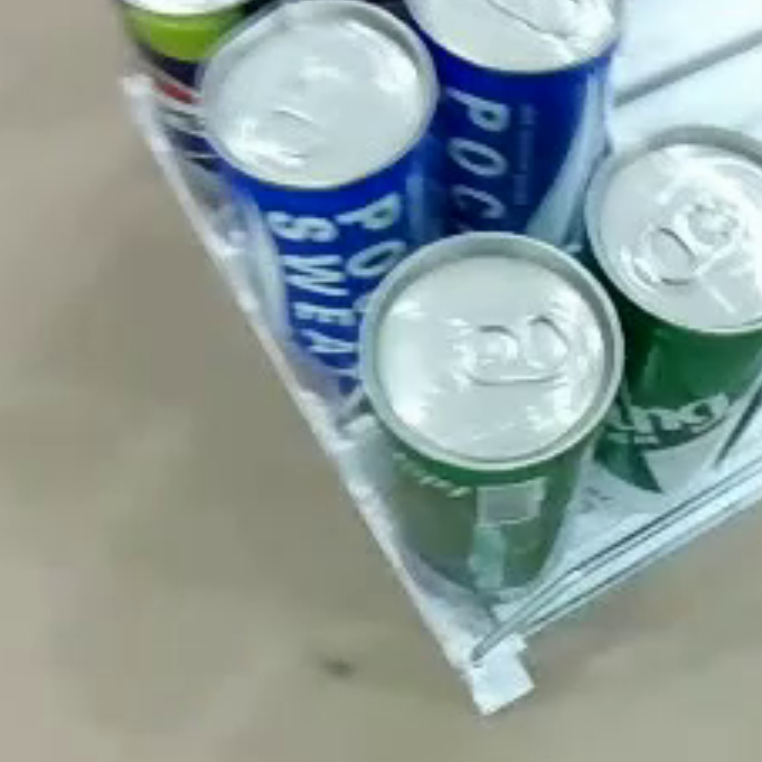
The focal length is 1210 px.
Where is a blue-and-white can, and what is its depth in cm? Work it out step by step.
Location: (320, 92)
Edge pixels: (259, 217), (431, 150)
Size in the image = sqrt((431 - 259)**2 + (217 - 150)**2) = 185 px
Real size ~ 4.2 cm
Depth = focal length * real size / size in the image = 1210 * 4.2 / 185 = 27.5 cm
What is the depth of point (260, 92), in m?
0.25
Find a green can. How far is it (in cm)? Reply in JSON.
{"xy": [703, 226], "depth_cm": 25.0}
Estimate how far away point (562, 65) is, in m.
0.26
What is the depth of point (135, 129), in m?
0.41
